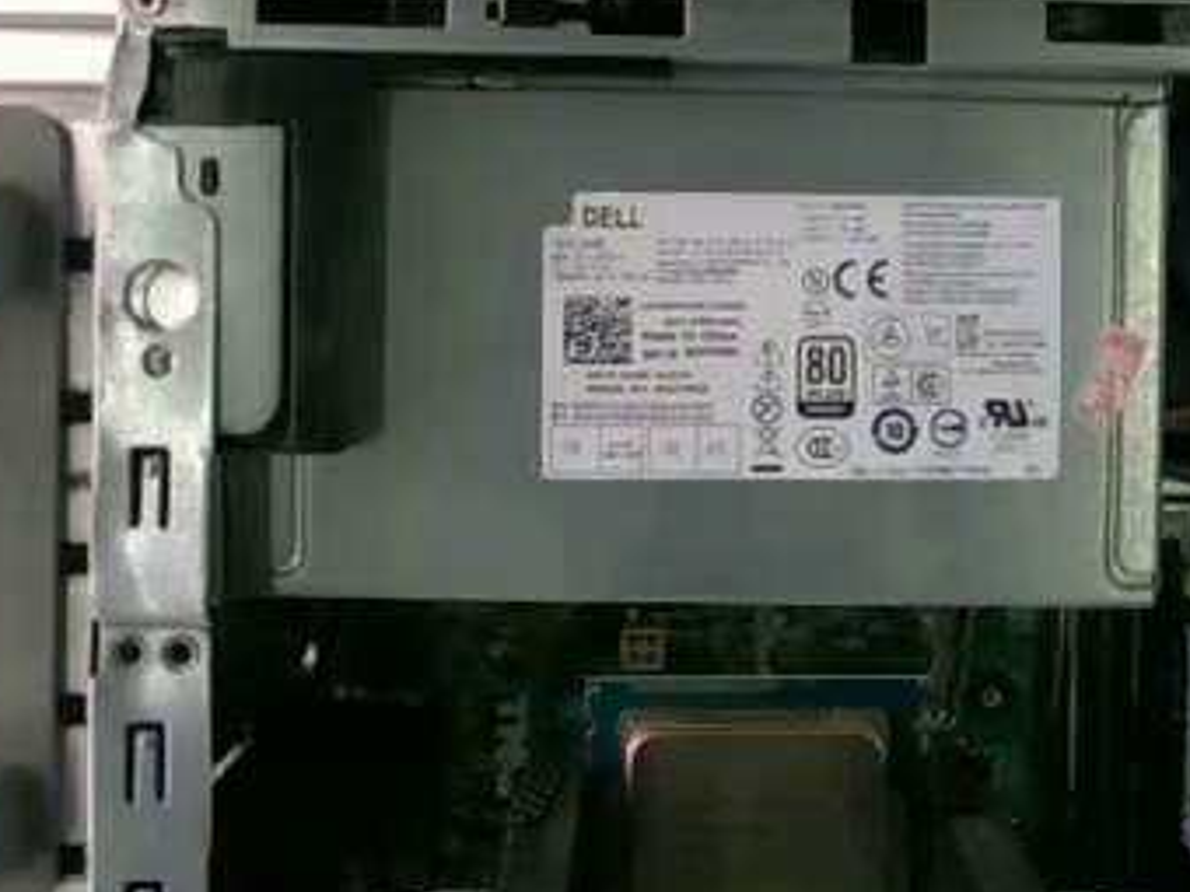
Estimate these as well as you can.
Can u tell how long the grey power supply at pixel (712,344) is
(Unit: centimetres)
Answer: 11.5 cm.
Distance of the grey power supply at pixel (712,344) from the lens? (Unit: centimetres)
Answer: 20.7 cm.
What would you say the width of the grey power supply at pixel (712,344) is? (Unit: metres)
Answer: 0.077 m.
